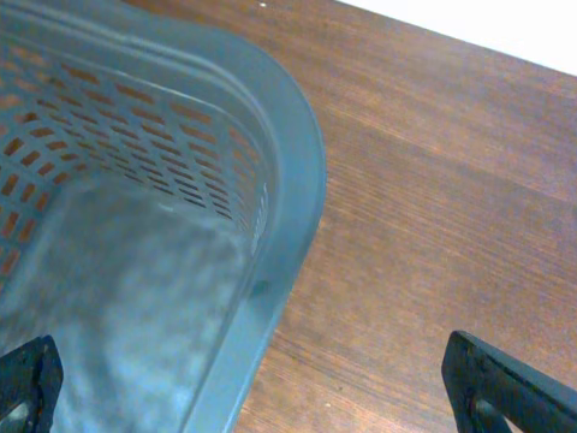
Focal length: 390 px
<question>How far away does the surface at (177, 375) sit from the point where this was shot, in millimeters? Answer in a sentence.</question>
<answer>The camera is separated from the surface at (177, 375) by 371 mm.</answer>
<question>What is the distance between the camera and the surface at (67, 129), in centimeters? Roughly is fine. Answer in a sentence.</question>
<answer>In camera coordinates, the surface at (67, 129) has a depth of 32 cm.</answer>
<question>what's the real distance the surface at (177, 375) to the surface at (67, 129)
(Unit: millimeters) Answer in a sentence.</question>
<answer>A straight line from the surface at (177, 375) to the surface at (67, 129) would be 251 mm long.</answer>
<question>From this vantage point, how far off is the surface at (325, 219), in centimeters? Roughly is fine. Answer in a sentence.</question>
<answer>The surface at (325, 219) lies at roughly 44 cm from the camera.</answer>
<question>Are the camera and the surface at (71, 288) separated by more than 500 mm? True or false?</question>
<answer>False.</answer>
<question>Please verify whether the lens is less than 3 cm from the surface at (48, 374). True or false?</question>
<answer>False.</answer>
